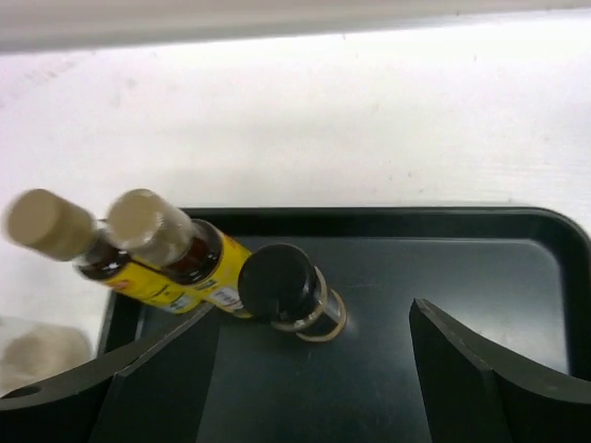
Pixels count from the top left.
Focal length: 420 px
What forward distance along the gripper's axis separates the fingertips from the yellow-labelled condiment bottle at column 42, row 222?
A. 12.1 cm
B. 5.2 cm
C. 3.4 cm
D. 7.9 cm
B

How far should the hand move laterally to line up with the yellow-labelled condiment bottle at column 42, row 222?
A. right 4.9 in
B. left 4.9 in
B

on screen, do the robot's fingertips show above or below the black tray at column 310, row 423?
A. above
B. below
A

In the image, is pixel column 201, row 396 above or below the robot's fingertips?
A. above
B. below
B

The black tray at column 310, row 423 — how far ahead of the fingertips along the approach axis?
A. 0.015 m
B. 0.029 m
A

